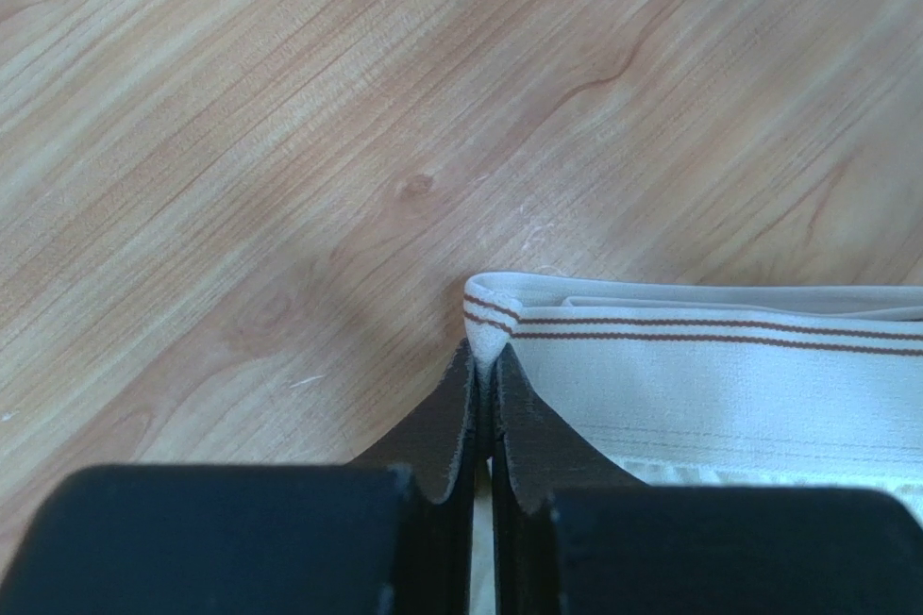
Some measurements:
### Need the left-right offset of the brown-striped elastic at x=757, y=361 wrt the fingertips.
right 6.1 centimeters

